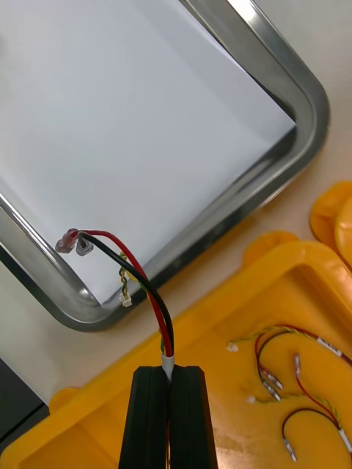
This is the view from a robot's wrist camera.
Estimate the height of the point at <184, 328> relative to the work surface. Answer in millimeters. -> Its height is 68 millimeters.
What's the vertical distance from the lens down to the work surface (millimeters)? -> It's 237 millimeters up.
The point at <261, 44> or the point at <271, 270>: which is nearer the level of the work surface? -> The point at <261, 44> is lower.
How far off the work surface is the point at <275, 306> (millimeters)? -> Its height is 0 millimeters.
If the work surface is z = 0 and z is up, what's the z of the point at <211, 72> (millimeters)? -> It's 0 millimeters up.
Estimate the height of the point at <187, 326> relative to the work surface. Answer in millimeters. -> Its height is 68 millimeters.
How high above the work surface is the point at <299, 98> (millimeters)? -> Its height is 28 millimeters.
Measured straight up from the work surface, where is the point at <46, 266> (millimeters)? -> Its height is 16 millimeters.
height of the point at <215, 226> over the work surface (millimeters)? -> Its height is 35 millimeters.
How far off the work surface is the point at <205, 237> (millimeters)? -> It's 35 millimeters up.
